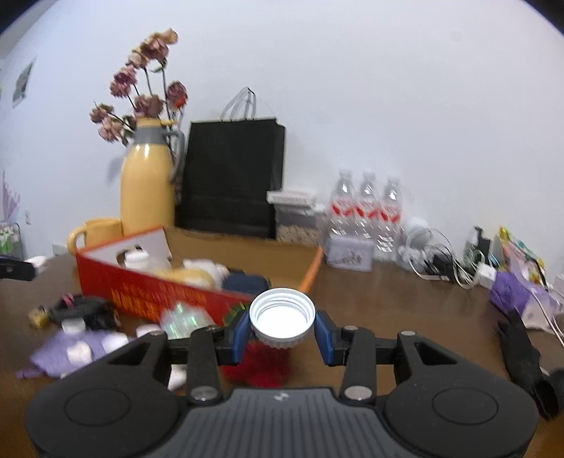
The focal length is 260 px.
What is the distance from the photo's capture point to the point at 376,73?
56.6 centimetres

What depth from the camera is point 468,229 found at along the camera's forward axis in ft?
2.020

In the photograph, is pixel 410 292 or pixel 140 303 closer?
pixel 140 303

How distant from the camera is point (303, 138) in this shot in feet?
2.167

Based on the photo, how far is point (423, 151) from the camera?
23.48 inches

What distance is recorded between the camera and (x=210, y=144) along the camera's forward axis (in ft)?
2.012

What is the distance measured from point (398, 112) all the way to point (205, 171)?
0.543 m

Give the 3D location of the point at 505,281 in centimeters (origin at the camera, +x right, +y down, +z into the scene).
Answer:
(44.3, 5.4, 37.7)

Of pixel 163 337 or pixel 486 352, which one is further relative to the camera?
pixel 486 352

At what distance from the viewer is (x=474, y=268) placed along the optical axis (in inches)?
21.70

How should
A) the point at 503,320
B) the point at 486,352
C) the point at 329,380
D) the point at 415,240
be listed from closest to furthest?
the point at 329,380 < the point at 486,352 < the point at 503,320 < the point at 415,240

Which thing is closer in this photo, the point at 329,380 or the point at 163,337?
the point at 163,337

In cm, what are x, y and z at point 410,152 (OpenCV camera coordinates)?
(34.4, -27.4, 60.6)

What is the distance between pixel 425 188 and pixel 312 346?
0.565 metres

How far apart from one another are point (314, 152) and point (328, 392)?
685mm

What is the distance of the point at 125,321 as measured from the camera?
277 mm

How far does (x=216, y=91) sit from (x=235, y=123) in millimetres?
213

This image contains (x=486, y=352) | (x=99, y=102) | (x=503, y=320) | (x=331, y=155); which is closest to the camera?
(x=486, y=352)

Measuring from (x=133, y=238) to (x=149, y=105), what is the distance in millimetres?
359

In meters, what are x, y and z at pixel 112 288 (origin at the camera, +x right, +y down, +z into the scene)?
(-0.219, 0.044, 0.284)

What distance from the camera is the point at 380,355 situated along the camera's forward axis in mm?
91

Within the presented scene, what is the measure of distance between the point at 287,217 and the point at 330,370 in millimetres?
401

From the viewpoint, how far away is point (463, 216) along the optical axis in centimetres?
61.1
